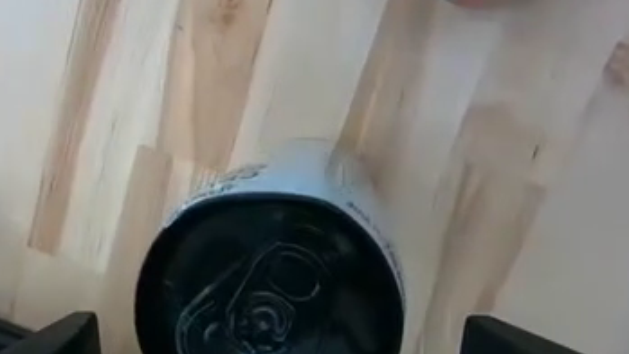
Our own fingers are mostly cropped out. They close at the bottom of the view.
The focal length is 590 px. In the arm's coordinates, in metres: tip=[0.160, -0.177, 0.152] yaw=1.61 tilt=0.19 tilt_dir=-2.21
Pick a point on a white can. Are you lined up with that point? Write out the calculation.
White can: pixel (271, 320)
Spot straight below the gripper: (285, 322)
Gap right in the image ≈ -0.003 m
Gap up in the image ≈ 0.000 m
Image right, in the arm's axes = (cos(yaw), sin(yaw)) = (cos(1.61), sin(1.61)) = (-0.039, 0.999)
Image up, in the arm's axes = (-sin(yaw), cos(yaw)) = (-0.999, -0.039)
Move = gap right × image right + gap up × image up = -0.003 × (-0.039, 0.999) + 0.000 × (-0.999, -0.039) = (0.000, -0.003) m
New position = tip + move = (0.160, -0.177) + (0.000, -0.003) = (0.160, -0.180) m
Distance to move = √(0.000² + (-0.003)²) = 0.003 m
Lined up (within 0.02 m)? 0.003 < 0.02, so yes
